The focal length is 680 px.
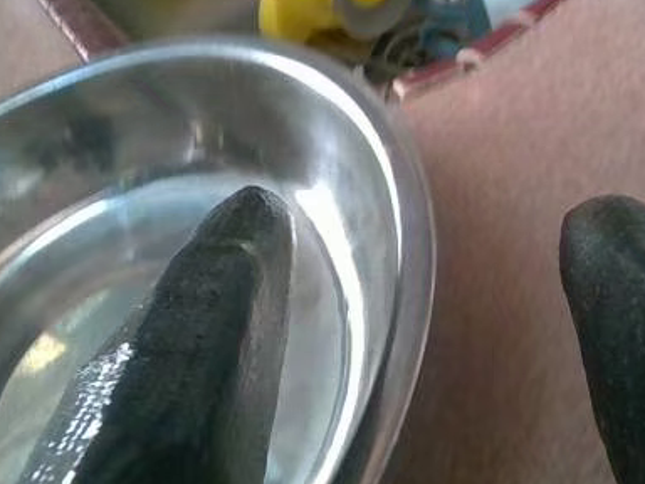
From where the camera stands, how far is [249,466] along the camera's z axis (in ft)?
0.25

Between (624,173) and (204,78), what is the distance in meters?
0.09

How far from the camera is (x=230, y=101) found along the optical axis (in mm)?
153

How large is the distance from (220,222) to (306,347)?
49 millimetres

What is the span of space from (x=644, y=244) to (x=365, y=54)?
14.95 inches

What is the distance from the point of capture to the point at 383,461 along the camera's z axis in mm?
87

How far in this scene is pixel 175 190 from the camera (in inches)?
6.68

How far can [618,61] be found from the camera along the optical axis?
0.14m

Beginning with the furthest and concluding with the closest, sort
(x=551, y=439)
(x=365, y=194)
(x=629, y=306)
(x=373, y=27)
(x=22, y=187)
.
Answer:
(x=373, y=27), (x=22, y=187), (x=365, y=194), (x=551, y=439), (x=629, y=306)

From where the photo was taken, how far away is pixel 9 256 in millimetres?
174

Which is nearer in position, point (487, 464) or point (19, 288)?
point (487, 464)

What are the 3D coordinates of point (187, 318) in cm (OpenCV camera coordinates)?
(-1.3, 0.8, 7.1)

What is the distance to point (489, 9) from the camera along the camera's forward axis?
312 millimetres

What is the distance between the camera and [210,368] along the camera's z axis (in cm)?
6.5

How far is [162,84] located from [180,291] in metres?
0.09

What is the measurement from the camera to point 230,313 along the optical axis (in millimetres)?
72

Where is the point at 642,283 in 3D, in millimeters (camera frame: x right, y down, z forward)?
(36, 5, 74)

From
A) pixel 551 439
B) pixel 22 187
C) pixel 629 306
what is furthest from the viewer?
pixel 22 187

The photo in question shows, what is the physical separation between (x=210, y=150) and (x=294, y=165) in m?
0.03

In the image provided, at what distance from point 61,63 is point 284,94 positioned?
130 millimetres

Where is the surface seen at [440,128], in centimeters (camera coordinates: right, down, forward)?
(2.7, -2.6, 15.0)

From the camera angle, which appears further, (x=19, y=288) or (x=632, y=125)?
(x=19, y=288)

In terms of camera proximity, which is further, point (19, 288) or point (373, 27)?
point (373, 27)
